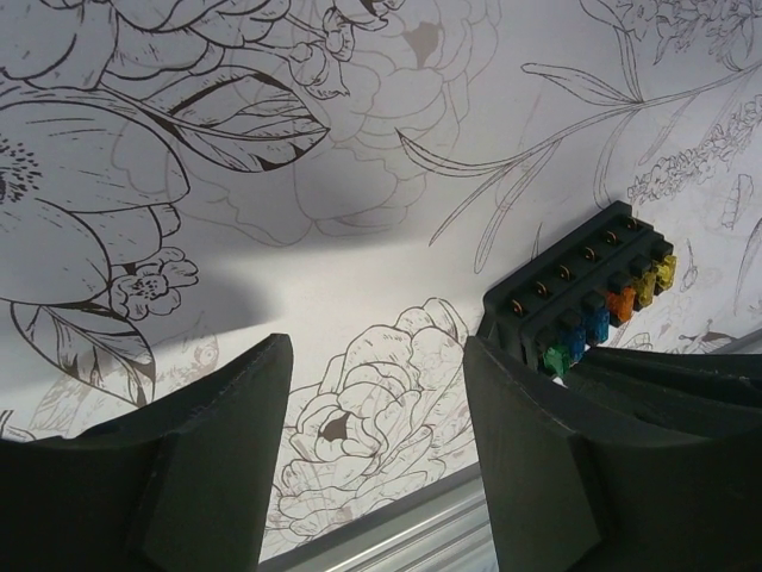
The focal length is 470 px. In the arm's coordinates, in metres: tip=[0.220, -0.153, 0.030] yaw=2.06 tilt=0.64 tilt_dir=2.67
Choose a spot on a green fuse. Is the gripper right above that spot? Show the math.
Green fuse: at (556, 360)
Where the gripper would land: (324, 304)
Gap right in the image ≈ 0.092 m
Gap up in the image ≈ -0.040 m
Image right, in the arm's axes = (cos(yaw), sin(yaw)) = (cos(2.06), sin(2.06)) = (-0.470, 0.883)
Image up, in the arm's axes = (-sin(yaw), cos(yaw)) = (-0.883, -0.470)
Move = gap right * image right + gap up * image up = 0.092 * (-0.470, 0.883) + (-0.040) * (-0.883, -0.470) = (-0.008, 0.100) m
Target = tip + move = (0.220, -0.153) + (-0.008, 0.100) = (0.212, -0.053) m
Distance to move = sqrt((-0.008)^2 + 0.100^2) = 0.100 m
Lined up (within 0.02 m)? 0.100 >= 0.02, so no
